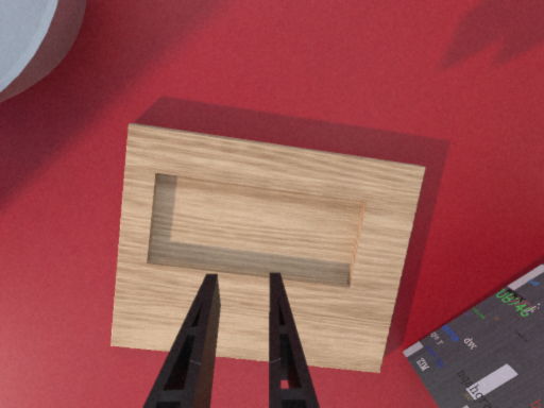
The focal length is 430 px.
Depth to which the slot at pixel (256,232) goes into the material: 0.6 cm
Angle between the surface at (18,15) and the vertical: 90°
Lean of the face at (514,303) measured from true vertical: 0°
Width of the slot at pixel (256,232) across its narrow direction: 4.1 cm
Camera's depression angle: 77°
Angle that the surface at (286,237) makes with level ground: 0°
